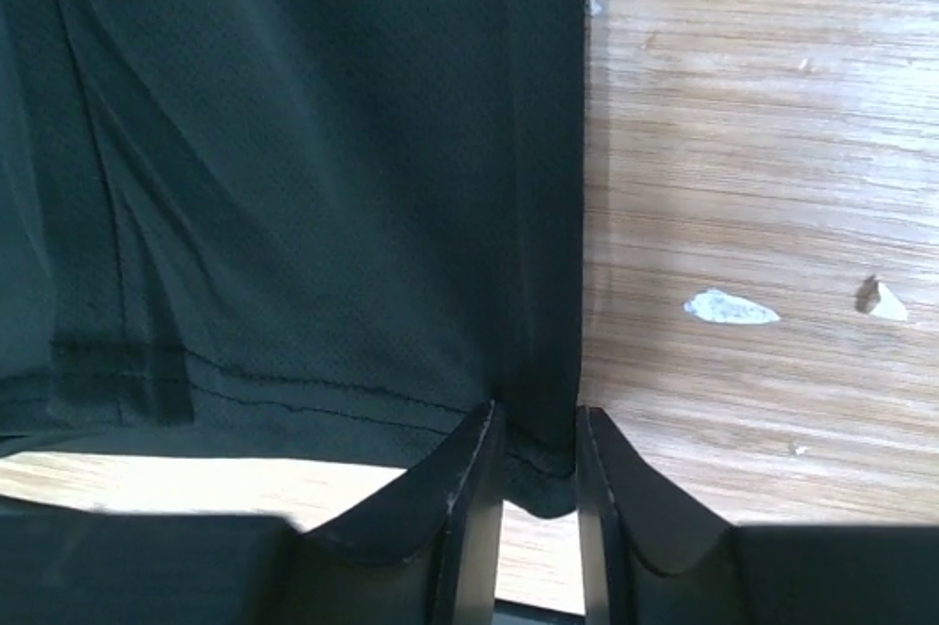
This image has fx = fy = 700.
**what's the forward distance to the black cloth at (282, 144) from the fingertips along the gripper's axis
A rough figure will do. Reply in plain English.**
4 centimeters in the pointing direction.

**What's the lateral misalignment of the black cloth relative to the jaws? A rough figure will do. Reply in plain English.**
Roughly 5 centimeters to the left for the black cloth.

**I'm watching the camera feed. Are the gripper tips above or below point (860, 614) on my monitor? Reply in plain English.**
The gripper tips appear above point (860, 614) in the image.

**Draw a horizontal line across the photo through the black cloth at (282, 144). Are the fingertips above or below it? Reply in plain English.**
In the photo, the fingertips are below the black cloth at (282, 144).

